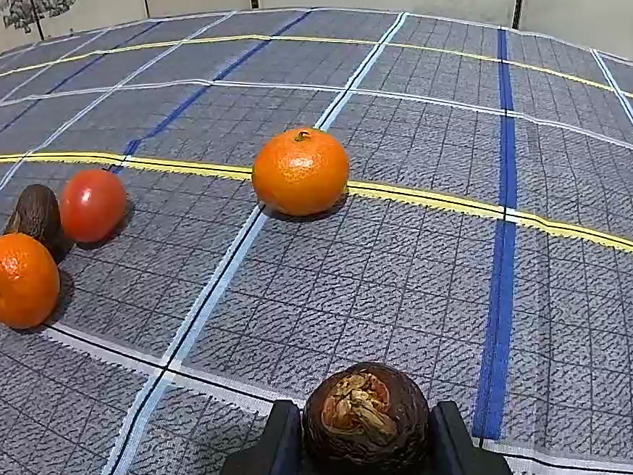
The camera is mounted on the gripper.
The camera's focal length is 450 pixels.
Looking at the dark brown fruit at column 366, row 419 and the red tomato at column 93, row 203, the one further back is the red tomato.
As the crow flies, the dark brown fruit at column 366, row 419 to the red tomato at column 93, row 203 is 0.149m.
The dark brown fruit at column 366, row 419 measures 0.033m across.
